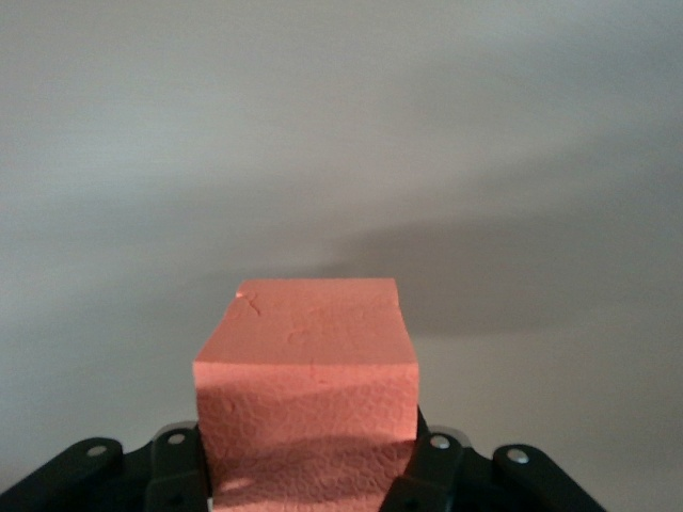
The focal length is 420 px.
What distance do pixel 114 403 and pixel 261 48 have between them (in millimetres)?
229

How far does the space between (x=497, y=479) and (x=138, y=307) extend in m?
0.21

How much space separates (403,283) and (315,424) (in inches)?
4.41

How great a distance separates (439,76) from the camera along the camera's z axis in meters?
0.18

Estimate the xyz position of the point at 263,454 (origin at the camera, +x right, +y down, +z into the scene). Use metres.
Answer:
(-0.023, 0.056, 0.118)

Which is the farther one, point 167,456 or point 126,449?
point 126,449

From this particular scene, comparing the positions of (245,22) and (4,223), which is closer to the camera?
(245,22)

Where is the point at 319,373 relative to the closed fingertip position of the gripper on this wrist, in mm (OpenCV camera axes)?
(3, -31, -51)

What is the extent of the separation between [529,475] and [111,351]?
23.7cm

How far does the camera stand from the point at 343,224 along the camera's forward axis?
0.21 meters

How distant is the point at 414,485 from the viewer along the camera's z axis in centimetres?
8.9

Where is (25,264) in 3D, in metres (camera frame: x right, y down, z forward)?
(-0.181, 0.002, 0.232)

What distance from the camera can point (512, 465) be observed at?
0.338ft

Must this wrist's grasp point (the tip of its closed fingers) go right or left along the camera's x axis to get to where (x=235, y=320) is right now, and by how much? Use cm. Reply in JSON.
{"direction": "left", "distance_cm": 2.5}

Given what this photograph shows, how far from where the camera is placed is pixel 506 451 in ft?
0.36

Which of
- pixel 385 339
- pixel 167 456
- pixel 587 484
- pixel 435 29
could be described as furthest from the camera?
pixel 587 484

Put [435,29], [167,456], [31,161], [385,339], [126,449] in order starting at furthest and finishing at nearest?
1. [126,449]
2. [31,161]
3. [435,29]
4. [385,339]
5. [167,456]

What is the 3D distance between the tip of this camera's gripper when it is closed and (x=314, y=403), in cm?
5.4

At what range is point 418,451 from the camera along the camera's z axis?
4.32 inches

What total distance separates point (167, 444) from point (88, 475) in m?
0.02

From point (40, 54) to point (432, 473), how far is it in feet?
0.79

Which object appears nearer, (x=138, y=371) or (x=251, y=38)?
(x=251, y=38)

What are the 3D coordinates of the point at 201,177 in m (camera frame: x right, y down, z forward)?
(-0.072, -0.042, 0.206)

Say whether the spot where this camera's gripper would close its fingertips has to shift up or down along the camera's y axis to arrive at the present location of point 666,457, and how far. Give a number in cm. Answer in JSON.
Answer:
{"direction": "down", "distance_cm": 5.2}

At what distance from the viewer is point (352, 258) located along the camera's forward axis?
0.701ft

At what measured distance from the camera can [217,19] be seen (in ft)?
0.60

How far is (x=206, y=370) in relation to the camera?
111 millimetres
